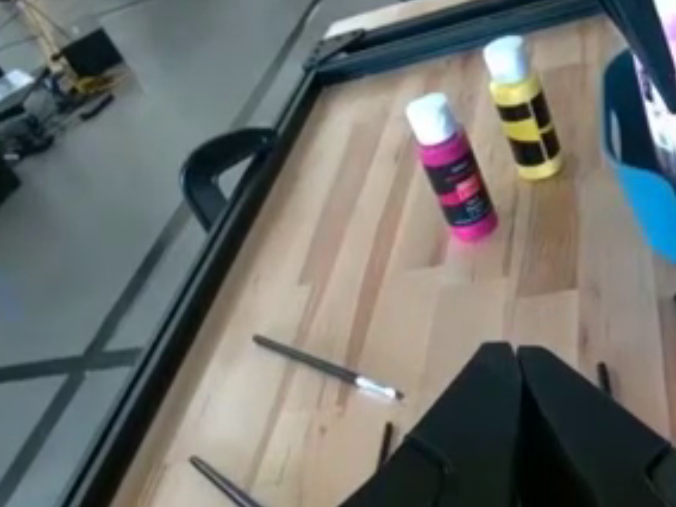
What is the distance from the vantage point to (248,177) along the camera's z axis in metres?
0.699

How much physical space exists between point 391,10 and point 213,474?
2.066 ft

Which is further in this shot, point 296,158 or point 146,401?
point 296,158

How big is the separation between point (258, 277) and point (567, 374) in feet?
1.676

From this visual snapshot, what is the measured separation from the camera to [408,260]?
20.85 inches

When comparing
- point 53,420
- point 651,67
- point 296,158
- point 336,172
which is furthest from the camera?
point 53,420

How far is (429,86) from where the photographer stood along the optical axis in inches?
28.58

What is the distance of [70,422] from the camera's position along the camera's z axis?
6.860 ft

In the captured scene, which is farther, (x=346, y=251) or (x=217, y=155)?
(x=217, y=155)

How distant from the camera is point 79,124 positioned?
158.59 inches

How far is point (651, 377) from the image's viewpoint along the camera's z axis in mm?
365

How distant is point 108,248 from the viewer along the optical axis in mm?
2832

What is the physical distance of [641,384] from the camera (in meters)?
0.364

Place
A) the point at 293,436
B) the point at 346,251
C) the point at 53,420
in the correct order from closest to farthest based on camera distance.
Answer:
1. the point at 293,436
2. the point at 346,251
3. the point at 53,420

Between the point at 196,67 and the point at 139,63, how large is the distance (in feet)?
1.876

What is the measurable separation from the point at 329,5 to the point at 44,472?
2773mm

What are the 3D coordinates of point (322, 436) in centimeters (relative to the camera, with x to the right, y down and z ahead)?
(-0.7, 10.2, 43.5)

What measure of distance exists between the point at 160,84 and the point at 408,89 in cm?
350.4

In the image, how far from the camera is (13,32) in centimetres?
519.3

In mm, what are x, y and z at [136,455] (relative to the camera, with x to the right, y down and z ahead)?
(-121, 124, 492)

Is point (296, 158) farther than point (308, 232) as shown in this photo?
Yes

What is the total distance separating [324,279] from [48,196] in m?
3.137

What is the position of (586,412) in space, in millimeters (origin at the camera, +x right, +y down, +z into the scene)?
(27, 17, 80)
